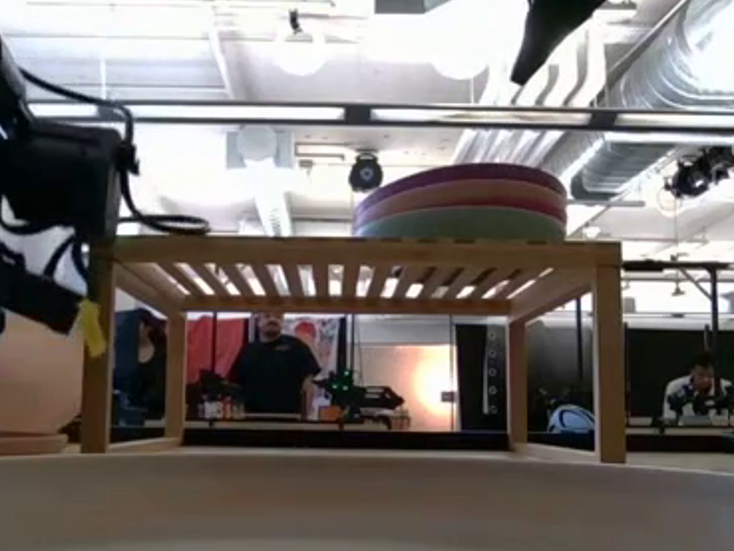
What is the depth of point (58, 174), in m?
0.399
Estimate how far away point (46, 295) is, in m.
0.432
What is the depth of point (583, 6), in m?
0.454
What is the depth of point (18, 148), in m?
0.398
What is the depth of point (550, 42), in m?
0.475
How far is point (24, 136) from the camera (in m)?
0.405
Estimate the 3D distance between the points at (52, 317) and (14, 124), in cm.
12.4
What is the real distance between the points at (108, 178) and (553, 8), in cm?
33.5
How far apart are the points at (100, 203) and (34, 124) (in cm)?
7.2
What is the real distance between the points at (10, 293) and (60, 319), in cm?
3.5
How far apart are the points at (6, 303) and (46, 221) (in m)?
0.060
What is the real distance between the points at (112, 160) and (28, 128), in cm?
5.5
